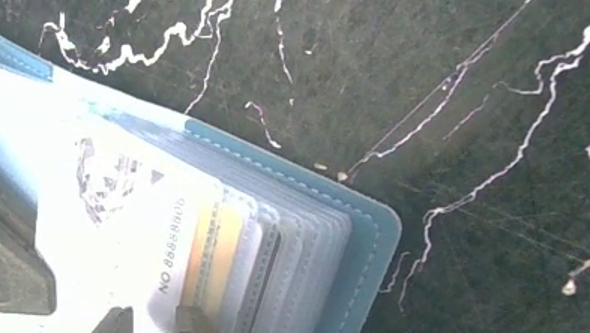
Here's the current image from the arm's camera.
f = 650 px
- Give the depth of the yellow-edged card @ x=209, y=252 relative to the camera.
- About 5.6 inches.
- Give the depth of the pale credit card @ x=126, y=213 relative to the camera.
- About 6.0 inches.
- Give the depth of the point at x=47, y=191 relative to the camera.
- About 6.7 inches.
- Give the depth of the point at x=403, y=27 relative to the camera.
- About 5.3 inches.
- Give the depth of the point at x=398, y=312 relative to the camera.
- About 5.7 inches.
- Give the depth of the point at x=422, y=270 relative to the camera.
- About 5.6 inches.
